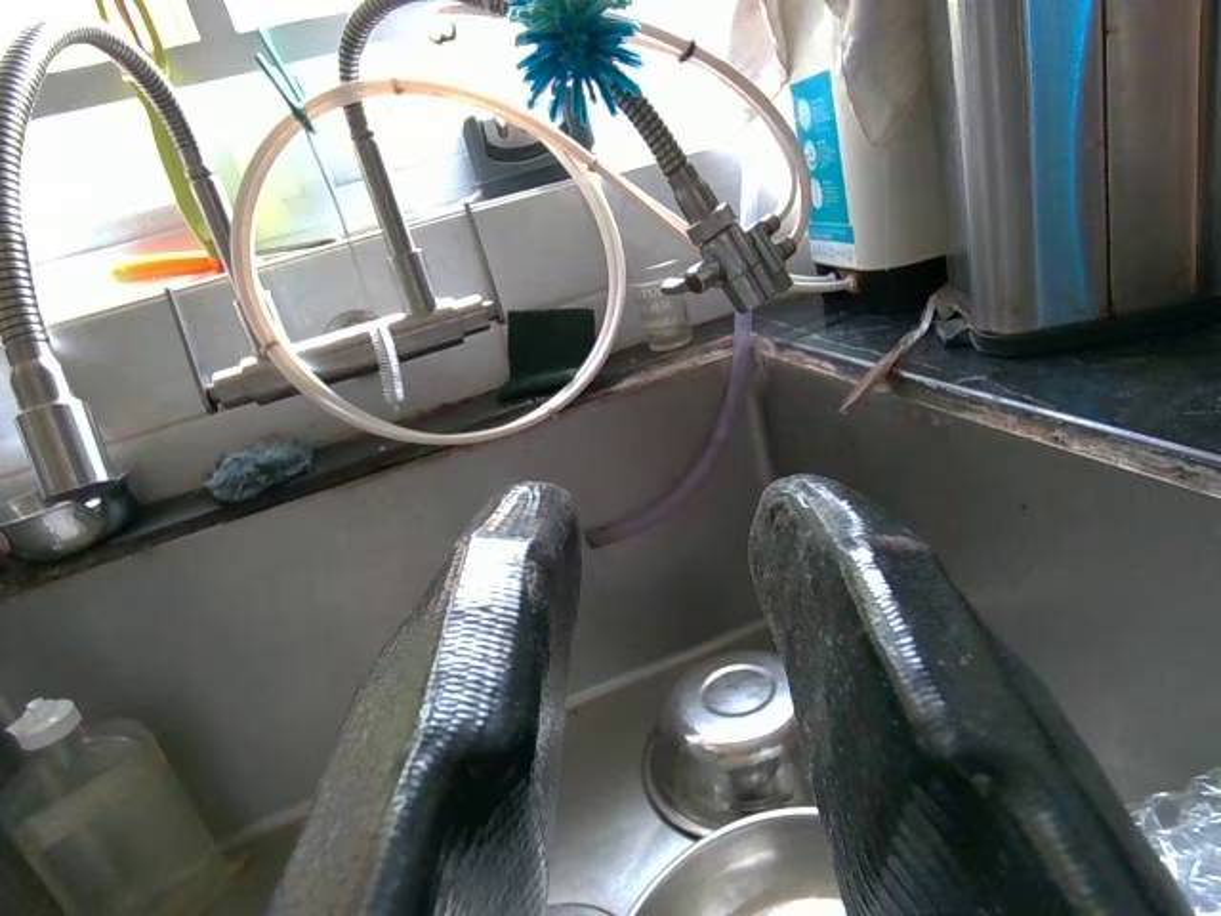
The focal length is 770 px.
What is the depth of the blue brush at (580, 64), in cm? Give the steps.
Actual size ≈ 5.3 cm
Endpoints: (519, 64), (638, 64)
Size in the image = 638 - 519 = 119 px
Distance = focal length · actual size / size in the image = 770 · 5.3 / 119 = 34.3 cm
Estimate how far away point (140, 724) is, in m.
0.463
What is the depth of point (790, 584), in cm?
9.0
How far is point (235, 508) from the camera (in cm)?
46.8
